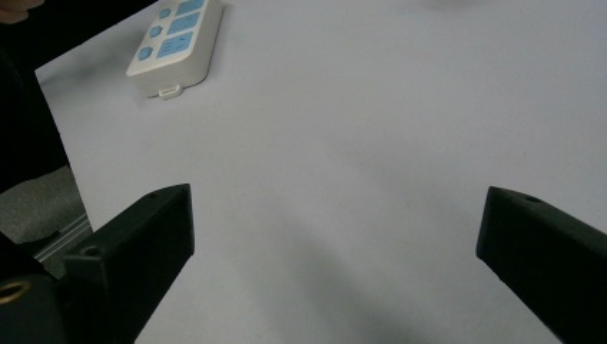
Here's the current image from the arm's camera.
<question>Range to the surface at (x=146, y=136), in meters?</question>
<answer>0.270 m</answer>
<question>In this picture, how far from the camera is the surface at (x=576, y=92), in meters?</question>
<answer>0.172 m</answer>
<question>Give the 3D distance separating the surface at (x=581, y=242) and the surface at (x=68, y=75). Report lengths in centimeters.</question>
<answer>53.0 cm</answer>
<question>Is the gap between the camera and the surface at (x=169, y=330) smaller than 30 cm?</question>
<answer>yes</answer>
